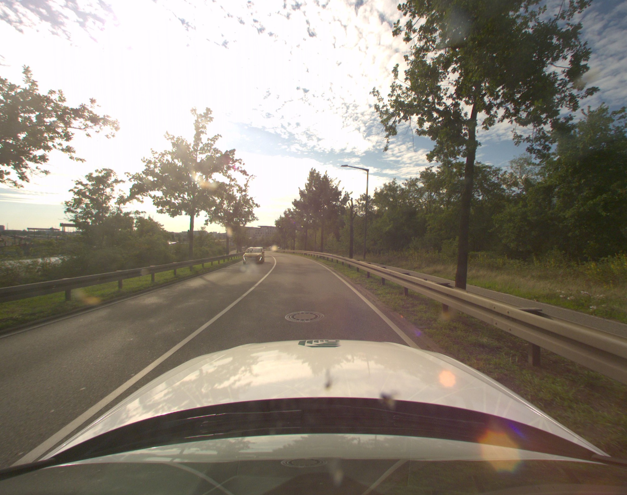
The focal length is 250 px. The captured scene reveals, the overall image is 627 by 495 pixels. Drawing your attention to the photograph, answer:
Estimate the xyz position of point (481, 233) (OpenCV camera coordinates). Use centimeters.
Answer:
(1976, -162, 2962)

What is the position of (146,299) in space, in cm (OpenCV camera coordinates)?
(-512, 156, 780)

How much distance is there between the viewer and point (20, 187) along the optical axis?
7413 mm

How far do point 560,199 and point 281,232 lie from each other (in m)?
54.0

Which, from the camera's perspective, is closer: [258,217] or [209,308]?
[209,308]

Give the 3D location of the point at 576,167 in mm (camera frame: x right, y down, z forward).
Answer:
(15719, -4703, 14961)

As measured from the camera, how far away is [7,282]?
8.93 metres

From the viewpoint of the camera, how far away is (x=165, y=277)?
12.2 m

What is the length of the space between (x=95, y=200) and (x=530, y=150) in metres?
20.6

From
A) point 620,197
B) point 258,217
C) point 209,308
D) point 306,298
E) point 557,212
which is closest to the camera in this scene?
point 209,308

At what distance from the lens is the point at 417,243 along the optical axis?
26.6 metres

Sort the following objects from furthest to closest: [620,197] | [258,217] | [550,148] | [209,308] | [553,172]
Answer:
[258,217], [553,172], [620,197], [209,308], [550,148]

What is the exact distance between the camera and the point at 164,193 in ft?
49.0

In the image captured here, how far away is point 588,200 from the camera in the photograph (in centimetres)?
1421

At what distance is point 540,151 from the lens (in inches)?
153

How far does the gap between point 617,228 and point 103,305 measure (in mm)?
23508

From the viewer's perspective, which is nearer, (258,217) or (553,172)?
(553,172)

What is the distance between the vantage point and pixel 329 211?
29.0 metres

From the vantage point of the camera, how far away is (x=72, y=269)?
1136cm

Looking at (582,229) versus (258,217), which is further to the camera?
(258,217)

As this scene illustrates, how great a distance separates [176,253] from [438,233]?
1067 inches

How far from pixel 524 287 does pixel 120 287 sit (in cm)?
1338

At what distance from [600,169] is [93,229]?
2952 centimetres
